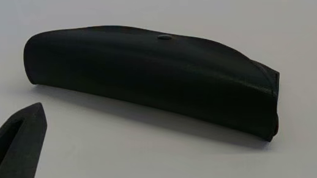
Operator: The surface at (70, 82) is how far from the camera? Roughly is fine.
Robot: Roughly 28 cm.
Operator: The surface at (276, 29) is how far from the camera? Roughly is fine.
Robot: Roughly 36 cm.
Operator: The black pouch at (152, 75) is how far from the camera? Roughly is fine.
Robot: Roughly 26 cm.
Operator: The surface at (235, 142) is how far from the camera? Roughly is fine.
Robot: Roughly 25 cm.
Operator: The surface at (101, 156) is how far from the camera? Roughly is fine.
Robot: Roughly 24 cm.
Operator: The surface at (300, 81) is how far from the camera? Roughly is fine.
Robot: Roughly 30 cm.
